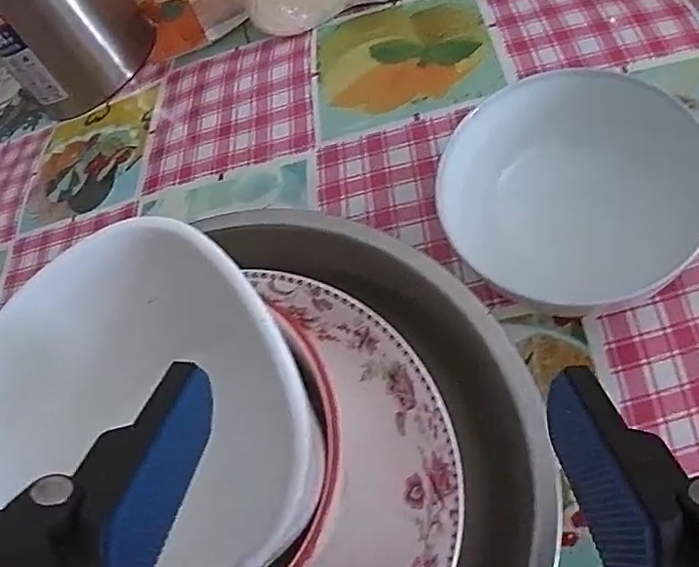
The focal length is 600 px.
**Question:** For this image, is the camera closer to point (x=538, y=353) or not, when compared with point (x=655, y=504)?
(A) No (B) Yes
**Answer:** A

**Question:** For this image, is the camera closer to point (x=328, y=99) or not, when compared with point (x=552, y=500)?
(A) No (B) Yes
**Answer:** A

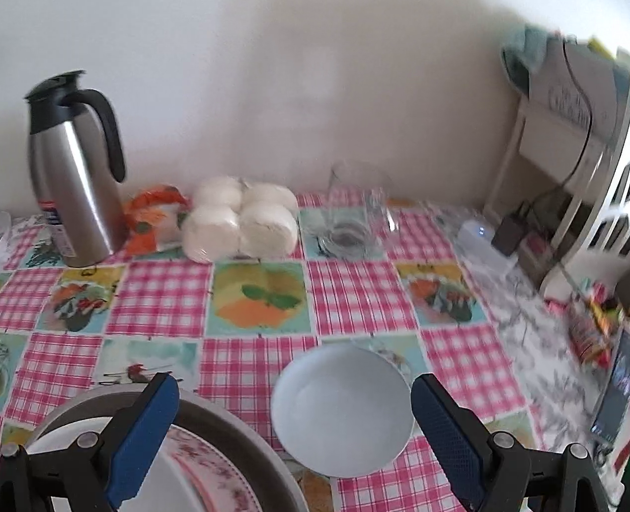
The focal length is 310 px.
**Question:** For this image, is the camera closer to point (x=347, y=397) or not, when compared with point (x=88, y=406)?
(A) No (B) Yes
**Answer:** A

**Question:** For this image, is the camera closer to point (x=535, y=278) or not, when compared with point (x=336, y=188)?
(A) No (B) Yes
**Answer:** A

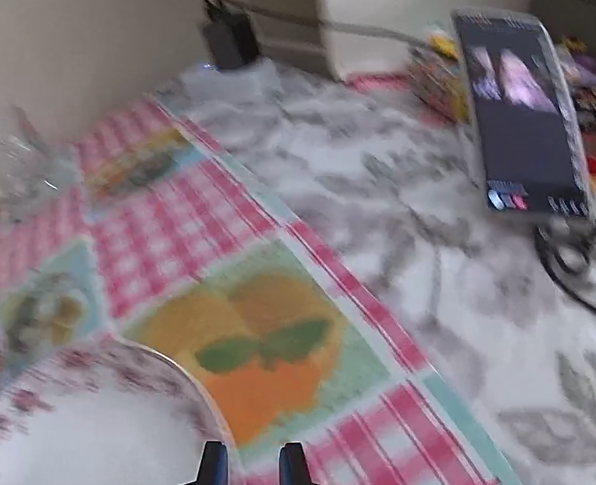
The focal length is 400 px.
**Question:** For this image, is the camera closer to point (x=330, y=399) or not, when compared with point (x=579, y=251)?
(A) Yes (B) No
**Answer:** A

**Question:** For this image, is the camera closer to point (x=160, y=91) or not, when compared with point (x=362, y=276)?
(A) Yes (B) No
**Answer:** B

